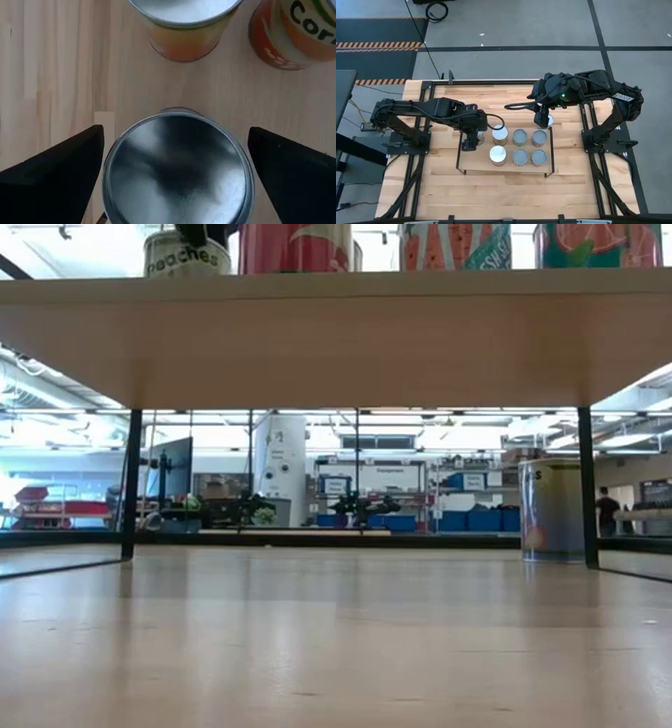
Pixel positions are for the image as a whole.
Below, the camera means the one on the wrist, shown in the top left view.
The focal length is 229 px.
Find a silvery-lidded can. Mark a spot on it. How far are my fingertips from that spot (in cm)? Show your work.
Where the fingertips would meet: pixel (181, 139), depth ≈ 11.0 cm
Silvery-lidded can: pixel (176, 175), depth ≈ 10.4 cm
Forward = object depth - fingertip depth = 10.4 - 11.0 = -0.6 cm
Right of the fingertips ≈ -0.3 cm
Down from the fingertips ≈ 1.5 cm
Total distance = sqrt(forward^2 + right^2 + down^2) = sqrt((-0.6)^2 + (-0.3)^2 + 1.5^2) = 1.6 cm
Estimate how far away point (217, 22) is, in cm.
11.3
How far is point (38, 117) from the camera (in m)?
0.365
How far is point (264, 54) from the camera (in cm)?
18.1
